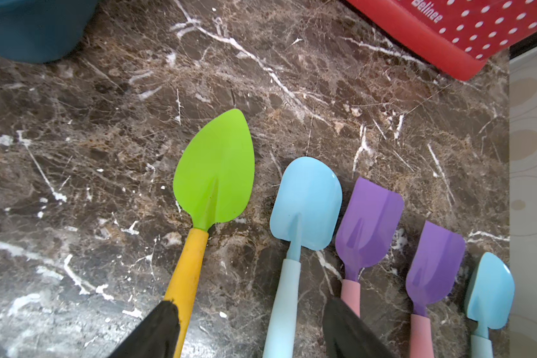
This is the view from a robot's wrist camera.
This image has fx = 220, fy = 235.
Expressed in the hand's own frame, the displacement to the red polka-dot toaster is 10.0 inches right, 5.2 inches up and 10.6 inches forward.
The Euclidean distance from the gripper fingertips to the pale blue shovel seen at [490, 292] is 14.2 inches.
